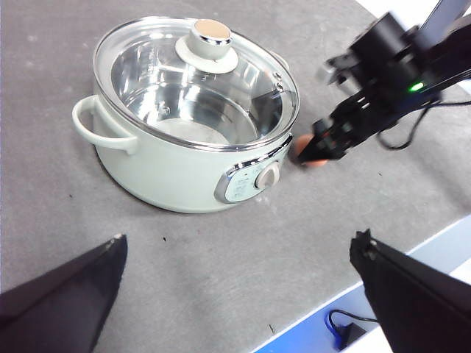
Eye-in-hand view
What is the camera-frame offset (left/right, up/down, forward/back) of the egg at (301,144) relative to the lid at (148,81)? Give it in centimeters.
22.0 centimetres to the right, 7.7 centimetres down, 8.0 centimetres forward
Is the pot at (169,172) found to the left or right of the egg in this wrist-cam image?
left
To put the lid at the pot at (169,172), which way in the frame must it move? Answer with up or down.
down
Is the width of the pot at (169,172) smaller than 16 centimetres? True or false?
false
